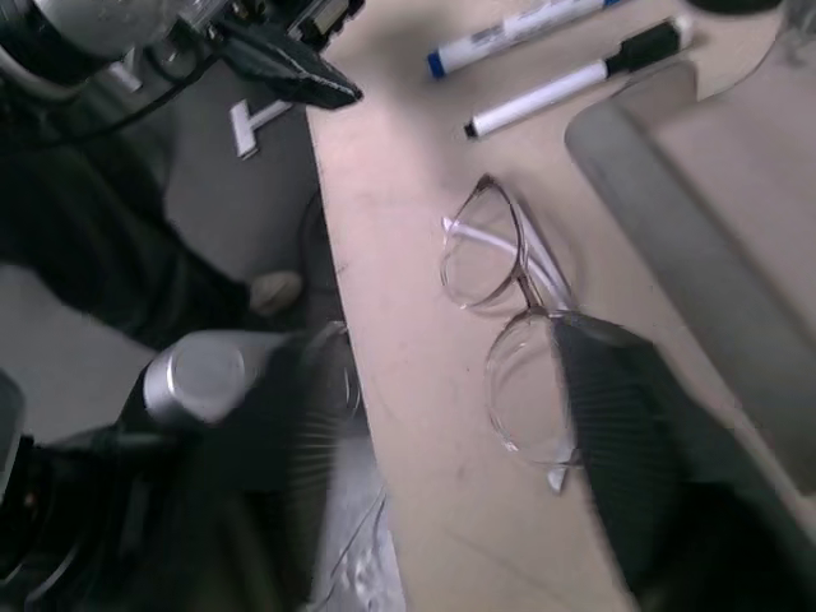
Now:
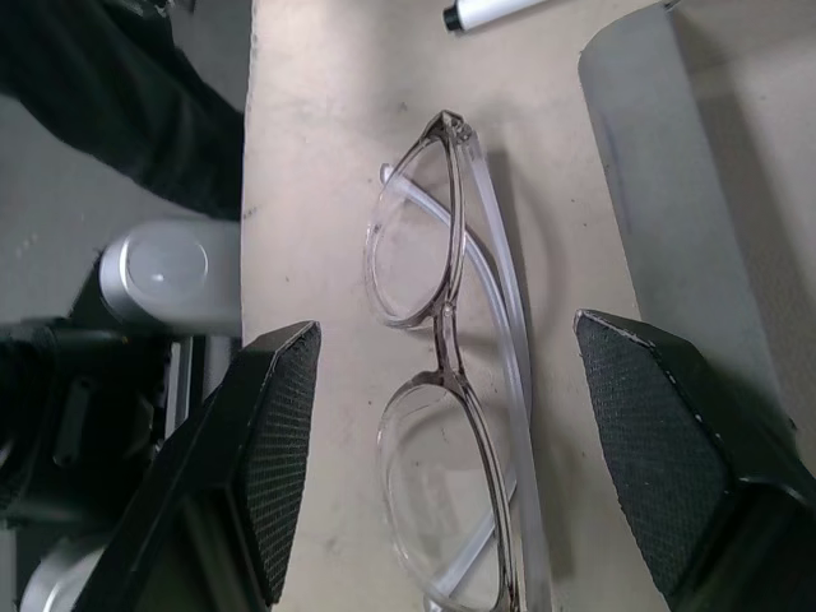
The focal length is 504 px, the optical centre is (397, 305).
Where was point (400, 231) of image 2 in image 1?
[463, 256]
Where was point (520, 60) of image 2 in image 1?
[521, 147]
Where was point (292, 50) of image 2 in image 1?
[351, 166]
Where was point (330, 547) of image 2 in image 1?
[460, 471]
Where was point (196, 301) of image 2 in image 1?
[236, 401]
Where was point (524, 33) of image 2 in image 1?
[520, 133]
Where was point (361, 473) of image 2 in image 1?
[472, 413]
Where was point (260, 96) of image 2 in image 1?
[331, 197]
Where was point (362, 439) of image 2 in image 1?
[467, 391]
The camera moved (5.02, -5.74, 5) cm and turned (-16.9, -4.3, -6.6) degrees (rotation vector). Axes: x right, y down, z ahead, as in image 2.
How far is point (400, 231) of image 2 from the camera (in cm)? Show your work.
Same point in image 1: (463, 256)
Lens distortion: small
Corrected for the turn = (463, 256) rotated by (16.9, 4.3, 6.6) degrees = (523, 106)
Disparity in y = 106 − 231 = -125 px
Pixels from centre = 106 − 305 = -199 px
Depth = (focal length × move down − pixels from centre × move ahead) ÷ disparity = (504 × (-5.74) − (-199) × 5) ÷ (-125) = (-2892.96 − (-995)) ÷ (-125) = -1897.96 ÷ (-125) = 15.2 cm
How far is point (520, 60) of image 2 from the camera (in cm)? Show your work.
Same point in image 1: (521, 147)
Lens distortion: small
Corrected for the turn = (521, 147) rotated by (16.9, 4.3, 6.6) degrees = (615, -24)
Disparity in x = 615 − 520 = 95 px
Pixels from centre = 615 − 397 = 218 px
Depth = (focal length × move right − pixels from centre × move ahead) ÷ disparity = (504 × 5.02 − 218 × 5) ÷ 95 = (2530.08 − 1090) ÷ 95 = 1440.08 ÷ 95 = 15.2 cm
